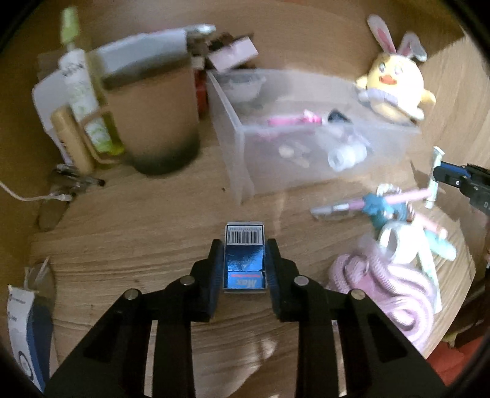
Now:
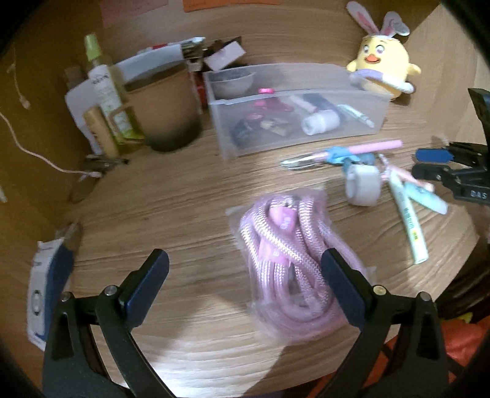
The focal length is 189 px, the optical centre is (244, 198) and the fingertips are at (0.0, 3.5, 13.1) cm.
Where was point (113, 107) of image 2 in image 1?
[86, 109]
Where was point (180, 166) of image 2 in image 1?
[174, 200]
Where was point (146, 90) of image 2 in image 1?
[133, 90]
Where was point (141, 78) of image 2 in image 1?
[127, 73]
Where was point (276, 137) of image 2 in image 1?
[298, 170]
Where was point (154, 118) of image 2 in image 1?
[141, 130]
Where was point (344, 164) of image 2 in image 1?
[377, 215]
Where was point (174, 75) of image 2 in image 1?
[172, 72]
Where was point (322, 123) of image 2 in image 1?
[352, 157]
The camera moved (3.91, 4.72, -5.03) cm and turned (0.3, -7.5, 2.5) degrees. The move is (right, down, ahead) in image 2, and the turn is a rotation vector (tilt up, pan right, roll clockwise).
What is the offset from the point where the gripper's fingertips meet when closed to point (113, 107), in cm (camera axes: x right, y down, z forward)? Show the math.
Same point in image 1: (86, 109)
Lens distortion: too large to triangulate
Depth: about 20.2 cm
Right of the camera: about -19.3 cm
Down from the camera: about -13.3 cm
From the fingertips = (right, down, depth) - fingertips = (-19.3, -13.3, 20.2) - (0.0, 3.5, 13.1) = (-19.3, -16.8, 7.1) cm
Between the fingers? no
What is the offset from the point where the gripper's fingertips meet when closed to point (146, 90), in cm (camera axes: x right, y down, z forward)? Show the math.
Same point in image 1: (133, 90)
Lens distortion: too large to triangulate
Depth: about 17.0 cm
Right of the camera: about -11.3 cm
Down from the camera: about -12.5 cm
From the fingertips = (right, down, depth) - fingertips = (-11.3, -12.5, 17.0) - (0.0, 3.5, 13.1) = (-11.3, -16.0, 3.9) cm
Between the fingers? no
